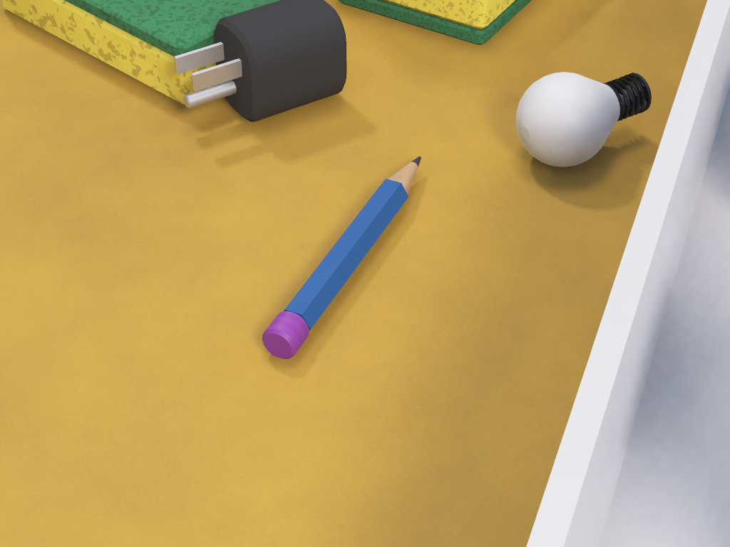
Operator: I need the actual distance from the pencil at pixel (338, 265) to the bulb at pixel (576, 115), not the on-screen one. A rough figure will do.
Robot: Roughly 4in in a straight line.
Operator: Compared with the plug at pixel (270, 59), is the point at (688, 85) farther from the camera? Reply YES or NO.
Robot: NO
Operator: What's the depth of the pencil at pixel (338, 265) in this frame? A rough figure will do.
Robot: About 18in.
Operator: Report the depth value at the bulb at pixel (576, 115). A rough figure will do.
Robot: I'd say 19in.
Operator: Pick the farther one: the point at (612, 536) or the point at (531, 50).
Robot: It's the point at (531, 50).
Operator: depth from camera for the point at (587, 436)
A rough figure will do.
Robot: Estimated at 12in.
